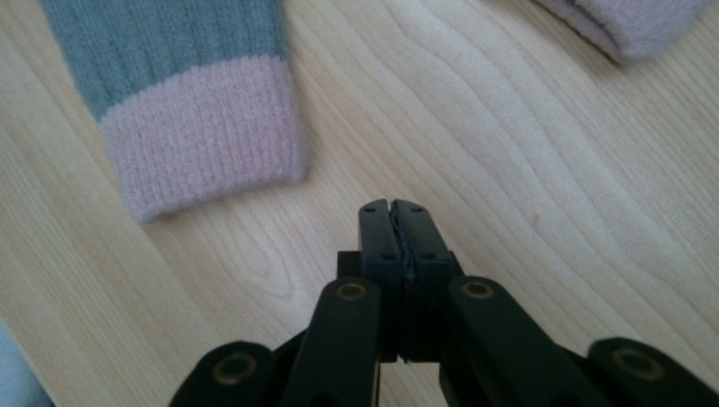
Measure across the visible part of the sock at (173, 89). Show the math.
True size ≈ 8.8 cm
Endpoints: (91, 112), (286, 58)
Size in the image = √((286 - 91)² + (112 - 58)²) = 202 px
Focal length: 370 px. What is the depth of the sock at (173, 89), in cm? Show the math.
Depth = focal length · true size / size in the image = 370 · 8.8 / 202 = 16.1 cm
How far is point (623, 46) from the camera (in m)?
0.140
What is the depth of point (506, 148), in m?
0.154
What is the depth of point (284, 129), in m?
0.150
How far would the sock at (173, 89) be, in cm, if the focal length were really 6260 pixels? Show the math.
Depth = focal length · true size / size in the image = 6260 · 8.8 / 202 = 272.7 cm
